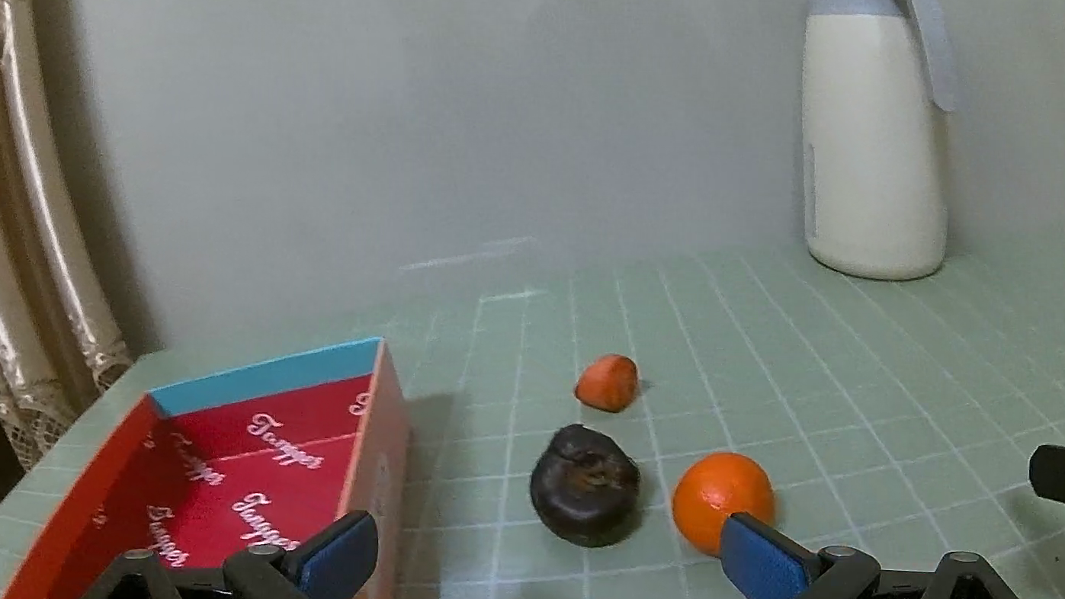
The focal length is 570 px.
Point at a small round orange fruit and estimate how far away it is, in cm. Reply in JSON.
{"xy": [722, 485], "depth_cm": 19.7}
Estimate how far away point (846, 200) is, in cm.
38.3
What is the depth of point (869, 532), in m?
0.201
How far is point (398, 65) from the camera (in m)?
0.453
